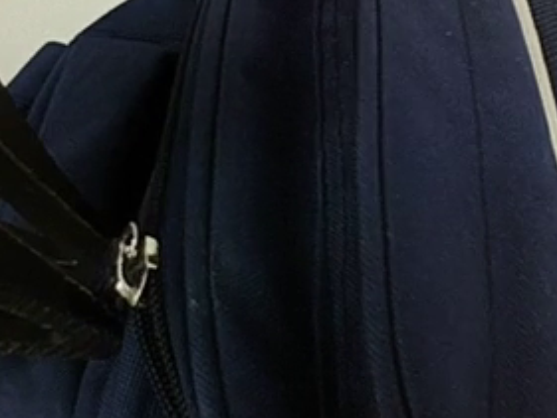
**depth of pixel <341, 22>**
170 millimeters

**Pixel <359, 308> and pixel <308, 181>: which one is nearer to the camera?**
pixel <359, 308>

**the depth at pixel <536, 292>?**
133 millimeters

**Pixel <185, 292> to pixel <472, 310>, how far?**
56 millimeters

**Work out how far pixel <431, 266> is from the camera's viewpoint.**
128 millimeters

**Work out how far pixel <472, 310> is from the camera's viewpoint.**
127 millimeters

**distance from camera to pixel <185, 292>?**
130 millimeters

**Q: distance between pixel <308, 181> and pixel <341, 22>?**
48 millimeters

